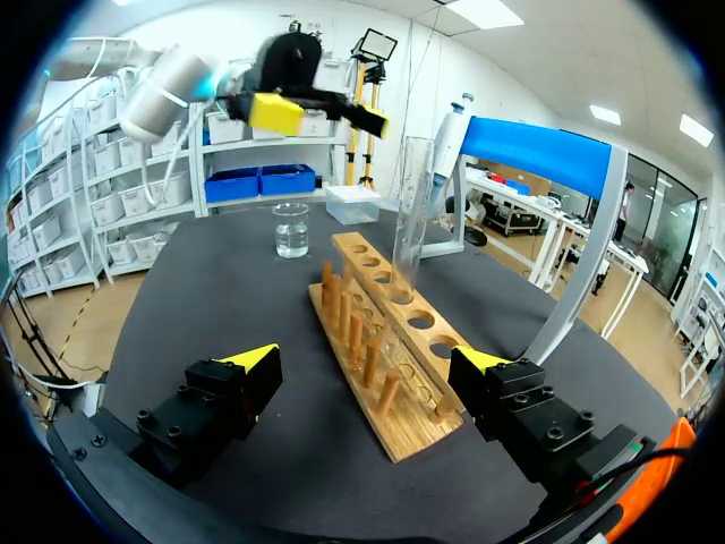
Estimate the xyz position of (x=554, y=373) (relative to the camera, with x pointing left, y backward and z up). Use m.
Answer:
(-0.233, -0.206, -0.136)

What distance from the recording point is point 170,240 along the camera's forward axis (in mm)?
429

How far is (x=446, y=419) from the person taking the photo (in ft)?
0.535

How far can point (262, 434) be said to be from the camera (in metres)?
0.148

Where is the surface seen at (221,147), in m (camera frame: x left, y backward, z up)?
(1.005, -1.282, 0.802)

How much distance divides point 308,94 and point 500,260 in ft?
8.271

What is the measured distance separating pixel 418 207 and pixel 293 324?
0.202 meters

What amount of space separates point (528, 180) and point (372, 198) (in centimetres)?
297.5

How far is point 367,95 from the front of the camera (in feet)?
6.445

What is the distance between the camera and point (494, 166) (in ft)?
9.041

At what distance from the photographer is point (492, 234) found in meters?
2.919

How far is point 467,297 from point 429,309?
0.195m

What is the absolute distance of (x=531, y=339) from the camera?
0.262 metres

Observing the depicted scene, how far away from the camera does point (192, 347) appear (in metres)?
0.211

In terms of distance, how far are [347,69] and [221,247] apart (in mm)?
1727

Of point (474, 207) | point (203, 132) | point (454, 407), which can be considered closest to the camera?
point (454, 407)

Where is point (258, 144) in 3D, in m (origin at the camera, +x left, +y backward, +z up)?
(0.754, -1.390, 0.832)

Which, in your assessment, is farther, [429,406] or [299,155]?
[299,155]

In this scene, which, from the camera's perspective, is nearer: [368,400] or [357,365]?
[368,400]

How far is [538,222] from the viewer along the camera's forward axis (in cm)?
303.4

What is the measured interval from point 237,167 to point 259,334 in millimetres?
2192

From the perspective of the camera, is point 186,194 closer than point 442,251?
No

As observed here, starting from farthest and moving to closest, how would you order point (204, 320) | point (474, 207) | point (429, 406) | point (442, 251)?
point (474, 207), point (442, 251), point (204, 320), point (429, 406)
